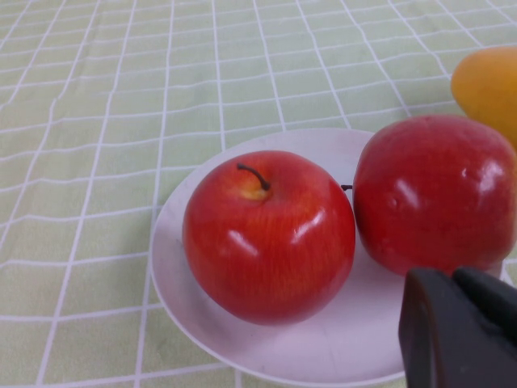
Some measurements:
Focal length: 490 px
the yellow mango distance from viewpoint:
32 cm.
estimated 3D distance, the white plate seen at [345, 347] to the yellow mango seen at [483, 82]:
20 cm.
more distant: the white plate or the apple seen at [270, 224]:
The white plate.
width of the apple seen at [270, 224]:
8 cm.
